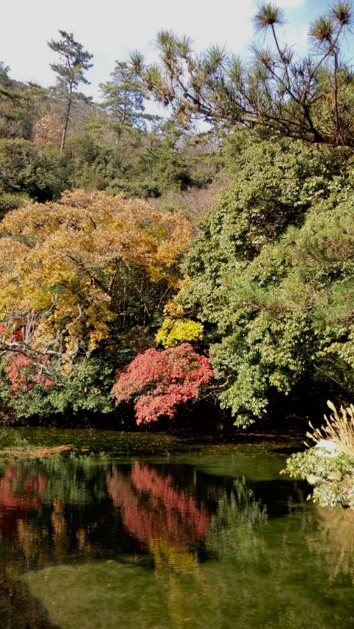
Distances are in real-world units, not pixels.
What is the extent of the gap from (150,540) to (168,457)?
14.8 feet

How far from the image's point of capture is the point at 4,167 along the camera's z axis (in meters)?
23.0

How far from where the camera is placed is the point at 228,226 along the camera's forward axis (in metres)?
10.4

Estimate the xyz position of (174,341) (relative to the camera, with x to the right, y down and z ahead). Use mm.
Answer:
(-59, 615, 11758)

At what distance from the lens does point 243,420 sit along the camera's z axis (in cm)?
992

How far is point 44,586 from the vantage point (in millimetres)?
4129

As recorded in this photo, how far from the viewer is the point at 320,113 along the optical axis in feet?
16.3

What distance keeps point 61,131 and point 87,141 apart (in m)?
3.70

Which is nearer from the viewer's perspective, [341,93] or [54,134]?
[341,93]

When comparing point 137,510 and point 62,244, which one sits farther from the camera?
point 62,244

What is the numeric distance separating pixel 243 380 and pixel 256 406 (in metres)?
0.53

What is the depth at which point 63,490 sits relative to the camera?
23.9 ft

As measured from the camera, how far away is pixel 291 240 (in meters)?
5.20

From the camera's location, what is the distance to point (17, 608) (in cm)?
375

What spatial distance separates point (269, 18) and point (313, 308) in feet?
8.65

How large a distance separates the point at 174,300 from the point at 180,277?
1.52 metres

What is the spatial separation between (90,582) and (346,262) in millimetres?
3766

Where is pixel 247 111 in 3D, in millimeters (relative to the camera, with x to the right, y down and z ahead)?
(653, -1885, 4773)

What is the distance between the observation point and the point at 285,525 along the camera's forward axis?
5902mm

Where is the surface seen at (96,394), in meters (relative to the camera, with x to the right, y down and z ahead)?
(-1.96, 1.95, 12.52)

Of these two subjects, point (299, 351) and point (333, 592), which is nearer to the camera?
point (333, 592)

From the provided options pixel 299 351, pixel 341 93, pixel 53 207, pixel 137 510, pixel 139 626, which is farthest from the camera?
pixel 53 207

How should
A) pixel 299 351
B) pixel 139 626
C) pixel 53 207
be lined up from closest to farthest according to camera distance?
pixel 139 626, pixel 299 351, pixel 53 207
